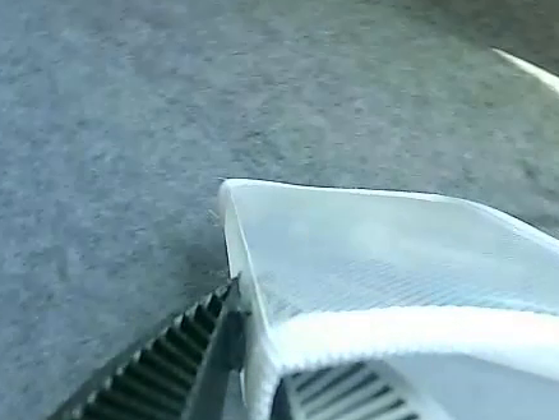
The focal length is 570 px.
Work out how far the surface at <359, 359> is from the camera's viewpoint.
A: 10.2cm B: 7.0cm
A
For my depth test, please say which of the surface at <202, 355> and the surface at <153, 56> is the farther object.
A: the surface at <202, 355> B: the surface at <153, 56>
B
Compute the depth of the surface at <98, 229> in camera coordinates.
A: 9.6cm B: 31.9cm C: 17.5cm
B
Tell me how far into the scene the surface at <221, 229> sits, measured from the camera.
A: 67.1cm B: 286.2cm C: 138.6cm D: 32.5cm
D
